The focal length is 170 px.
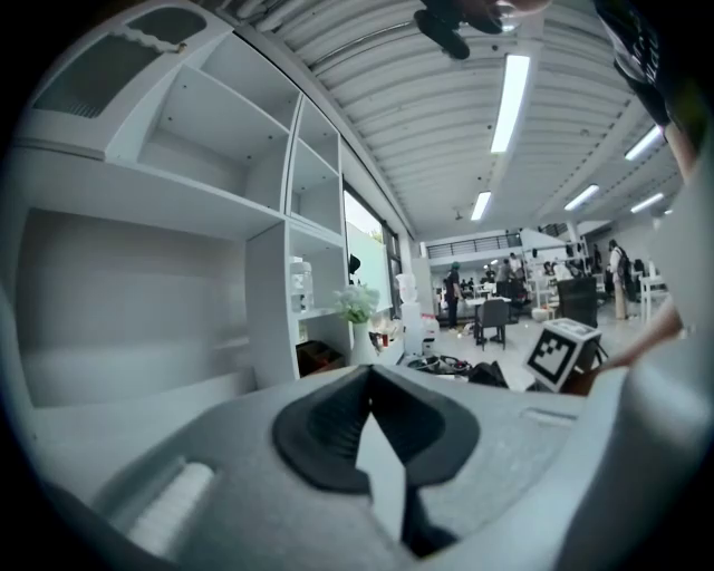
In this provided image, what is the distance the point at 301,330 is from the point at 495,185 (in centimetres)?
341.1

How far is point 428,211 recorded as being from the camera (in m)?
3.375

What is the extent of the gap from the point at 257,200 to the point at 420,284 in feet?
11.319

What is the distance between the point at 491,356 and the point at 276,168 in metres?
2.780

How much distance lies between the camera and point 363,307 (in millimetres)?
470

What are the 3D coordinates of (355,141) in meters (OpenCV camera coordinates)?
(-0.079, -1.517, 1.458)

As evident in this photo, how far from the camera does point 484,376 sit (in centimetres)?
25.6

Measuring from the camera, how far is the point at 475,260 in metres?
3.769

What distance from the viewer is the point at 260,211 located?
13.43 inches

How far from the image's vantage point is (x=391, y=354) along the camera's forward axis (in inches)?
75.84

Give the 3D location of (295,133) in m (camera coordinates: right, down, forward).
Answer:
(-0.228, -0.511, 0.431)

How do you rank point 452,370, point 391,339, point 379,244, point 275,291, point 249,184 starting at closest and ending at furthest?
point 275,291, point 249,184, point 452,370, point 391,339, point 379,244

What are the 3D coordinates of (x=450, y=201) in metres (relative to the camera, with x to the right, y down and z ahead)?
(1.751, -1.674, 2.958)

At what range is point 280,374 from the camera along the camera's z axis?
1.310ft

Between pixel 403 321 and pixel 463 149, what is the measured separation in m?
2.568

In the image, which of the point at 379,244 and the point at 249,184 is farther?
the point at 379,244

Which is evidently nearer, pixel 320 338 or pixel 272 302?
pixel 272 302

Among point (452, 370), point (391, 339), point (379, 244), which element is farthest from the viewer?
point (379, 244)

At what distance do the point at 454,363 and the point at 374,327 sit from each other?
3.645ft

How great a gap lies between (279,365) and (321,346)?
0.684 ft

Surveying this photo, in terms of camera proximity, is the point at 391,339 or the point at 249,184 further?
the point at 391,339

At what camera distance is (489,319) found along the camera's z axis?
195.1 cm

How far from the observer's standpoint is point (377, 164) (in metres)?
1.988
